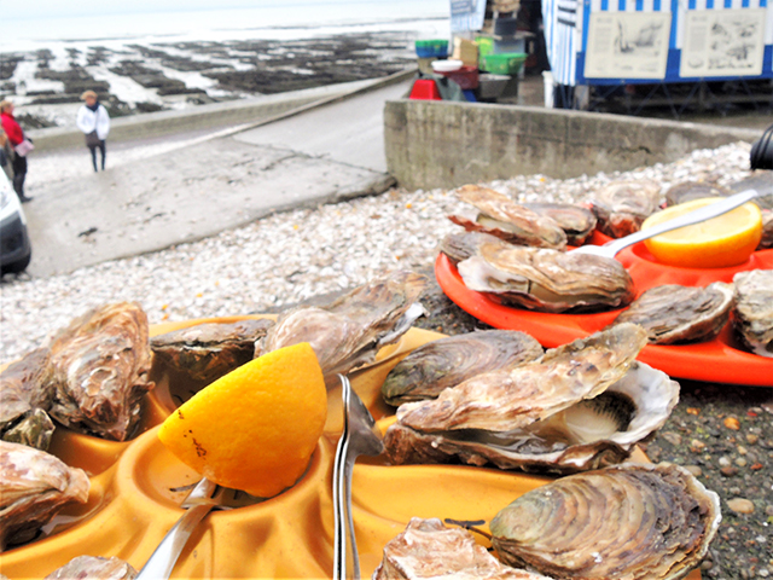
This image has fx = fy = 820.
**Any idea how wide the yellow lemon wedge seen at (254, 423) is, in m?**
0.054 m

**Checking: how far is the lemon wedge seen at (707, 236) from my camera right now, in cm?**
42.8 cm

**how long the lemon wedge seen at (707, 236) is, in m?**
0.061 m

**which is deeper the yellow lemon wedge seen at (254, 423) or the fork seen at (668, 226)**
the fork

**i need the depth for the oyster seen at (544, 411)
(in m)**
0.280 m

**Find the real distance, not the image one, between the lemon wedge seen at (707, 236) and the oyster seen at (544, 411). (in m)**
0.199 m

